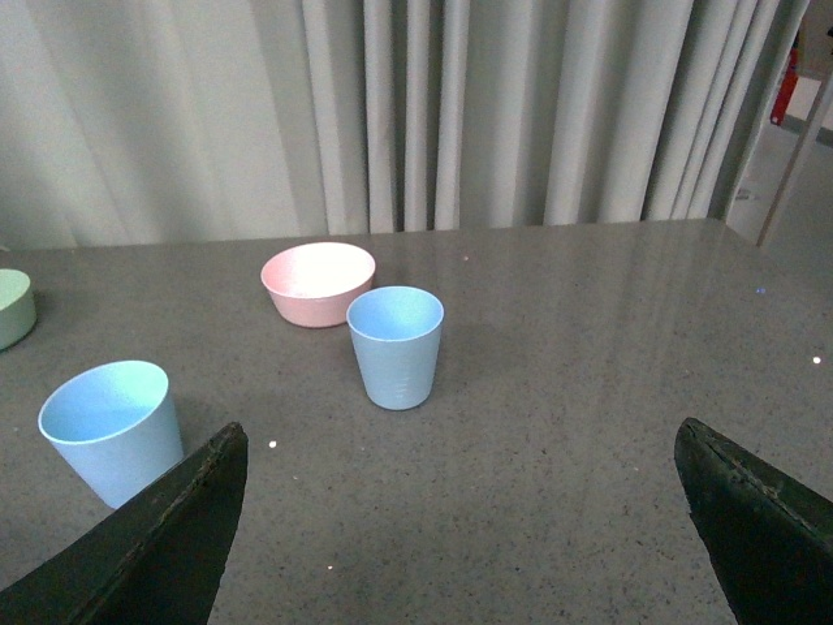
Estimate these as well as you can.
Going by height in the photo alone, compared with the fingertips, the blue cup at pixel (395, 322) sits higher.
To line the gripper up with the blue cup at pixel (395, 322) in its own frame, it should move 28 millimeters left and 158 millimeters down.
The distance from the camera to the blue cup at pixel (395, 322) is 450 millimeters.
